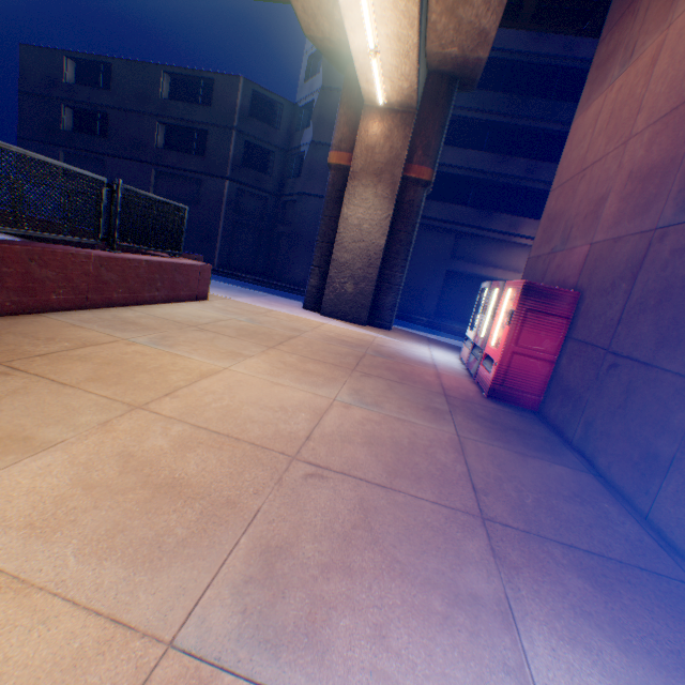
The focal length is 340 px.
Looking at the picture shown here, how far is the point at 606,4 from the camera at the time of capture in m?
8.30

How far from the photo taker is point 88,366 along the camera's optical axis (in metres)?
3.62

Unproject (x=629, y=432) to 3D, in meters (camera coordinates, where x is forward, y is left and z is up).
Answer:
(3.54, -2.97, -0.94)

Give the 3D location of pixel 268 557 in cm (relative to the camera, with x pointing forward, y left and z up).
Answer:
(185, 40, -116)

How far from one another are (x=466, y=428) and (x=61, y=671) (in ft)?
13.1

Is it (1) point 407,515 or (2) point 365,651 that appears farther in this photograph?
(1) point 407,515

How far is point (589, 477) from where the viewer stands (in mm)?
3693

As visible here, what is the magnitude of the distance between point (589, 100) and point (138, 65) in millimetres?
27150

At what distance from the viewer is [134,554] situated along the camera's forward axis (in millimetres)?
1689

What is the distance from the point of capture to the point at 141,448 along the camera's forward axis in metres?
2.50

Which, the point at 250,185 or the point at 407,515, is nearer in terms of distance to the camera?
the point at 407,515

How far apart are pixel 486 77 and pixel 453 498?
950 inches

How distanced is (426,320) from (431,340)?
365 inches

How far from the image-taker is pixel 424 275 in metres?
21.2

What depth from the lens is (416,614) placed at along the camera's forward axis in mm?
1712

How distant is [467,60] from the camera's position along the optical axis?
8062 millimetres

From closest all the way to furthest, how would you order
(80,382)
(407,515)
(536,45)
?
(407,515), (80,382), (536,45)

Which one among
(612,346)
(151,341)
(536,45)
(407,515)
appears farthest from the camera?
(536,45)

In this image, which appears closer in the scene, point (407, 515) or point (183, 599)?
point (183, 599)

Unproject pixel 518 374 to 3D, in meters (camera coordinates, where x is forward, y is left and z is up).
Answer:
(5.72, -2.94, -0.53)

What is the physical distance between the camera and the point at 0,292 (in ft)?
14.5

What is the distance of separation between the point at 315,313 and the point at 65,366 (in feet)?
26.5

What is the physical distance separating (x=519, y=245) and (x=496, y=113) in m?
7.27
